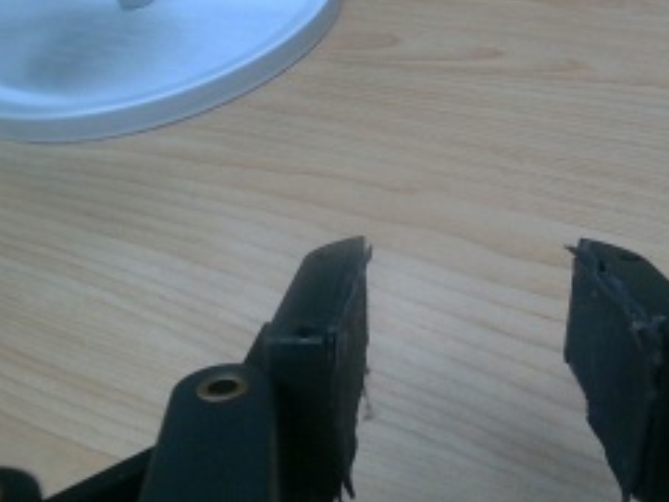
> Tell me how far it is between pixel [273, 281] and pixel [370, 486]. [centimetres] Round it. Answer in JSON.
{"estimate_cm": 7}
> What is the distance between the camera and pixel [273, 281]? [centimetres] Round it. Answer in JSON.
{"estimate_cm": 19}
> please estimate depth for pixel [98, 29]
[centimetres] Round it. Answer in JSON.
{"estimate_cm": 32}
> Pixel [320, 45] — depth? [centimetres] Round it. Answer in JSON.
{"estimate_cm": 29}
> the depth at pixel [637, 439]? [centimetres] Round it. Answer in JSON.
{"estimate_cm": 7}
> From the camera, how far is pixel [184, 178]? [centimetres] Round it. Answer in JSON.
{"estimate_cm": 24}
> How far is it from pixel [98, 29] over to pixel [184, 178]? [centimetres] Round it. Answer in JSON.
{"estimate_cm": 13}
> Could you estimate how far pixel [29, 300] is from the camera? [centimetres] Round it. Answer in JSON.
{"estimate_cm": 21}
